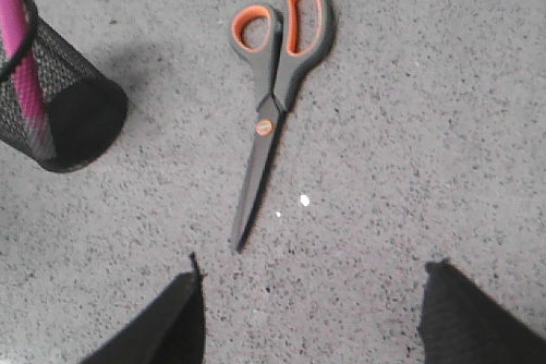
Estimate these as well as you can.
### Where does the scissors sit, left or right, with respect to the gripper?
Left

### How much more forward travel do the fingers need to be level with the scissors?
Roughly 260 mm

